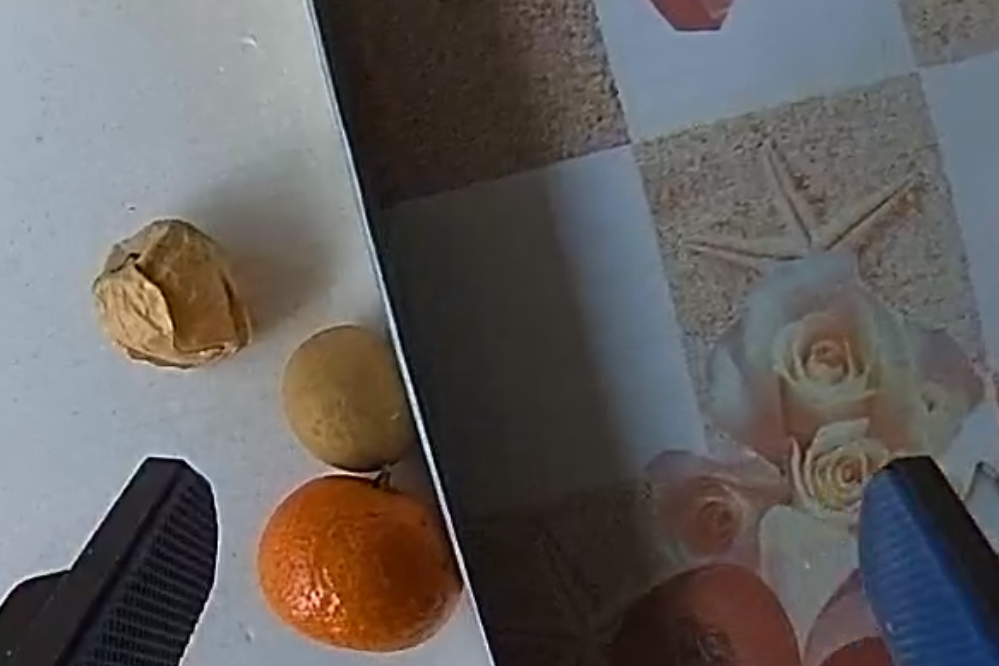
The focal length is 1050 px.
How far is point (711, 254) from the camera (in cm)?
21.1
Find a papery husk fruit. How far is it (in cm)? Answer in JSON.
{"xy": [170, 298], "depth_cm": 18.5}
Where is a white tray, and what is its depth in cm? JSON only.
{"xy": [374, 233], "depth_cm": 17.9}
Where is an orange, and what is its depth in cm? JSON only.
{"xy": [360, 562], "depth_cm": 17.2}
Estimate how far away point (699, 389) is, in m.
0.210
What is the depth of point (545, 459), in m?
0.210
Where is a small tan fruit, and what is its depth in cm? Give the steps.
Pixel: (352, 394)
Edges: (322, 329), (365, 475)
Apparent size = sqrt((365 - 322)^2 + (475 - 329)^2) = 152 px
Real size: about 2.8 cm
Depth = focal length * real size / apparent size = 1050 * 2.8 / 152 = 19.3 cm
